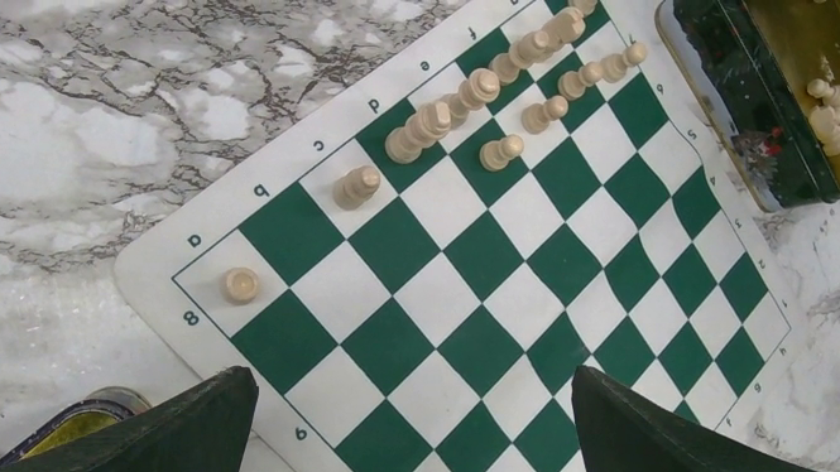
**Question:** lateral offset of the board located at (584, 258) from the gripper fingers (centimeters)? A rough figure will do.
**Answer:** right: 10 centimeters

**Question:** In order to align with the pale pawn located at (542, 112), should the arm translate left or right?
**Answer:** right

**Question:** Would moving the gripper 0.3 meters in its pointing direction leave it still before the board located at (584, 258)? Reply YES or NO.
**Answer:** NO

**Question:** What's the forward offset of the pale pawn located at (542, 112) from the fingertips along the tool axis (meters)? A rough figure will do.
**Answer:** approx. 0.20 meters

